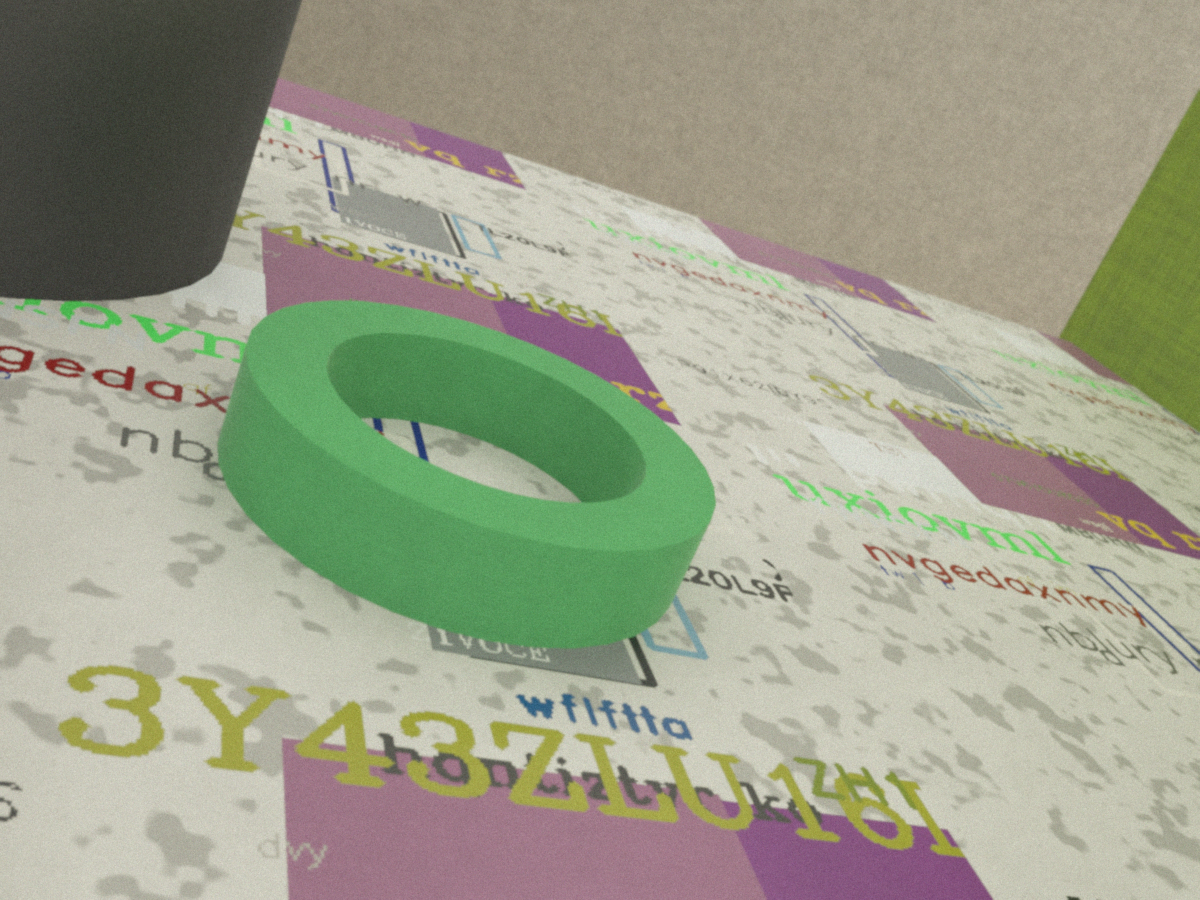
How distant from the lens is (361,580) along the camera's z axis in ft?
0.78

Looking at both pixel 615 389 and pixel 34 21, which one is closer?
pixel 34 21

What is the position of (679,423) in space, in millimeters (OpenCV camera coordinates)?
(25, -8, 394)

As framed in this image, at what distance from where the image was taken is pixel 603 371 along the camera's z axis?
0.41 metres

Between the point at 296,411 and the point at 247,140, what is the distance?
126mm

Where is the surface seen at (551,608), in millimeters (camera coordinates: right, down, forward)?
(-10, 31, 243)

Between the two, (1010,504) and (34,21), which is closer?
(34,21)

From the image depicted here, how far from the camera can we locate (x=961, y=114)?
2.85m

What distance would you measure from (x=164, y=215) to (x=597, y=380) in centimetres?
11.8

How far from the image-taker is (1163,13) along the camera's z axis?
266.4 centimetres

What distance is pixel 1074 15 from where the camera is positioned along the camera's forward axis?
2721 millimetres

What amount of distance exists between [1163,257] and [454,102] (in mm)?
2710

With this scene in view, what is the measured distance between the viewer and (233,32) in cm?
30.2

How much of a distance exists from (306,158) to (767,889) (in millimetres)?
384

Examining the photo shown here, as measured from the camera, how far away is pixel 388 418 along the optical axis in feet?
1.03

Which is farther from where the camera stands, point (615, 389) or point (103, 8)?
point (615, 389)

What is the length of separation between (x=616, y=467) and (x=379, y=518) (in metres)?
0.09

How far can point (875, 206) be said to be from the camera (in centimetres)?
296.4

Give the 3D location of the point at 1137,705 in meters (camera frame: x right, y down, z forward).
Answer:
(0.145, 0.069, 0.334)

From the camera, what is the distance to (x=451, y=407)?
321 mm

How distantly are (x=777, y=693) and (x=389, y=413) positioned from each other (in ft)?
0.40

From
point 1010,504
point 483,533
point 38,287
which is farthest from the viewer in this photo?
point 1010,504

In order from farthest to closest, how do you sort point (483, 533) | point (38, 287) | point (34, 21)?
point (38, 287), point (34, 21), point (483, 533)
